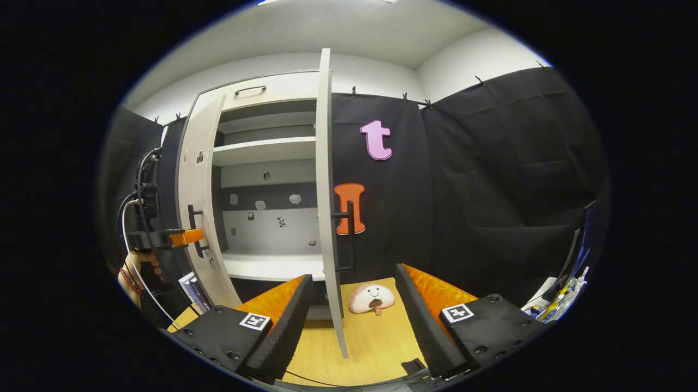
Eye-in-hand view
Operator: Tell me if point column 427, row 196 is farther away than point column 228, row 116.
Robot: Yep
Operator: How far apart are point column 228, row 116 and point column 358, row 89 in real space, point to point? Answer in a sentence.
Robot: It's about 0.947 metres.
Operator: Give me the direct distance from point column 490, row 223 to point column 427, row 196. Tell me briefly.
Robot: Just about 0.444 metres.
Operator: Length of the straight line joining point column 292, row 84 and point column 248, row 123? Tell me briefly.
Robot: ~0.271 metres
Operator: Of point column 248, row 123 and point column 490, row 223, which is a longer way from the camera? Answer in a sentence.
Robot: Point column 490, row 223 lies farther out.
